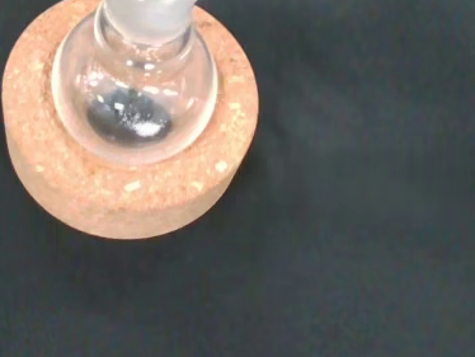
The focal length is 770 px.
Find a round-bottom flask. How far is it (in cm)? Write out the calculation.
Position in the image: (133, 75)
Endpoints: (80, 22), (217, 76)
Size in pixels = √((217 - 80)² + (76 - 22)²) = 147 px
Actual size ≈ 4.4 cm
Depth = focal length × actual size / size in pixels = 770 × 4.4 / 147 = 23.0 cm
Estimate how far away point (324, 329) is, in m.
0.245
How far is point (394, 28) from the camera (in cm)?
30.6
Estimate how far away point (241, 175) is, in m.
0.264
